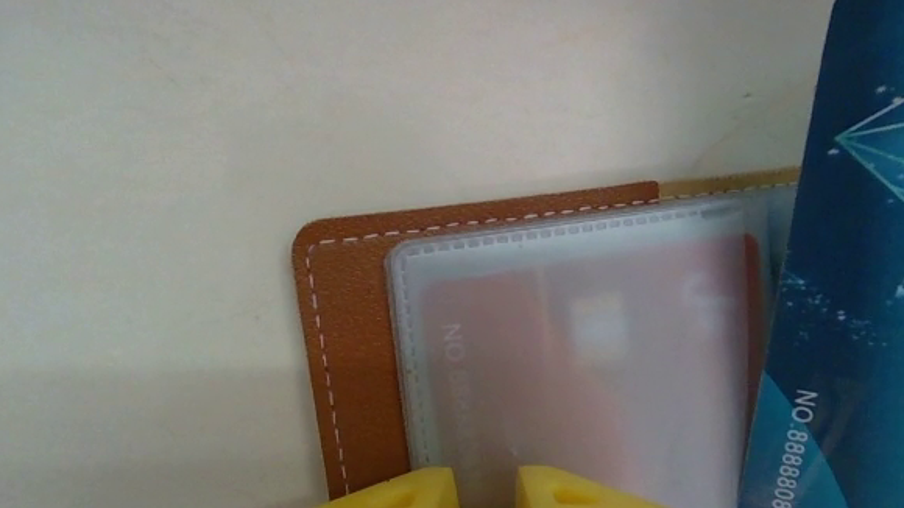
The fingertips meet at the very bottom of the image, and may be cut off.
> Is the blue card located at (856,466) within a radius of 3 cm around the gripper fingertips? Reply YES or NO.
NO
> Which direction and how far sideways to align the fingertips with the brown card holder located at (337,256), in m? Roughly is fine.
left by 0.02 m
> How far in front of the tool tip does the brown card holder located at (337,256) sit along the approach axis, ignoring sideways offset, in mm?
12 mm
